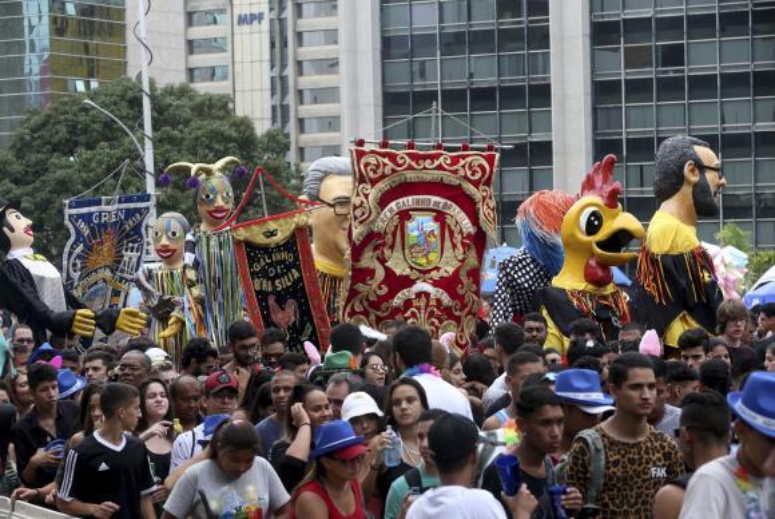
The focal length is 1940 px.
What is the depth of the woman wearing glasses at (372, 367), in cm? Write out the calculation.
Edges: (374, 352), (374, 385)
Actual span: about 19.1 cm
Span in the image = 385 - 352 = 33 px
Depth = focal length * actual span / span in the image = 1940 * 19.1 / 33 = 1122.8 cm
